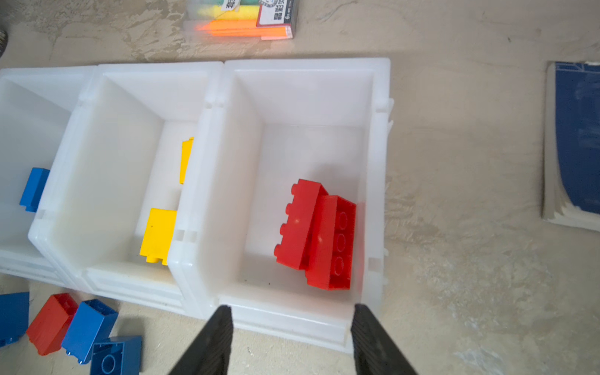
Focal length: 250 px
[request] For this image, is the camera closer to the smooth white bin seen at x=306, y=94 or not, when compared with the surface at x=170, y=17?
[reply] Yes
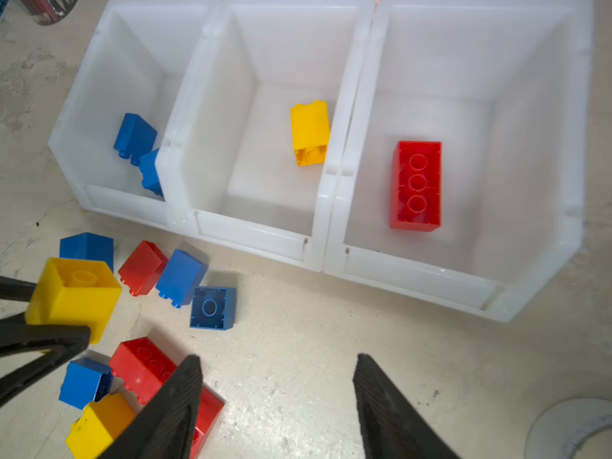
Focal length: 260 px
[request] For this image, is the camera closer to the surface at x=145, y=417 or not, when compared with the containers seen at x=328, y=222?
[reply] Yes
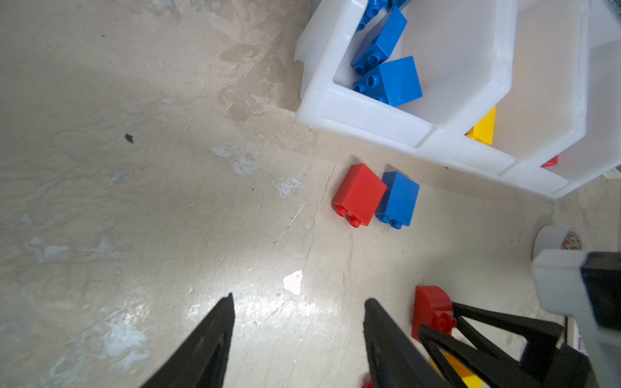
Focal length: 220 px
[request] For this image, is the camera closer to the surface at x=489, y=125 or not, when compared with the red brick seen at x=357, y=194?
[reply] No
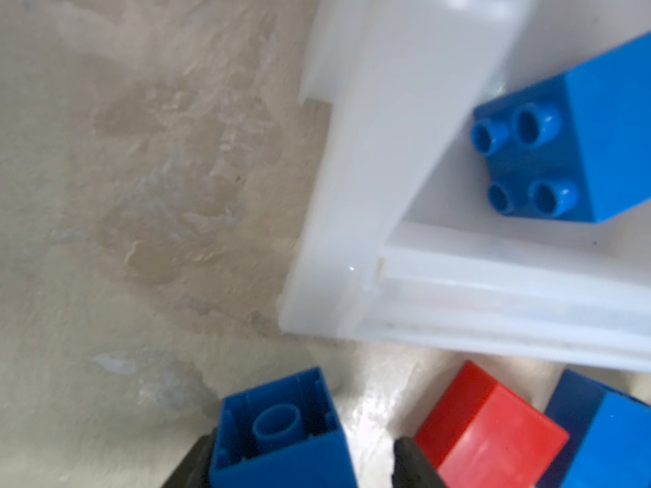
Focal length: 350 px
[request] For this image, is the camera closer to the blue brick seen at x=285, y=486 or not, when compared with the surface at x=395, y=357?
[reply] Yes
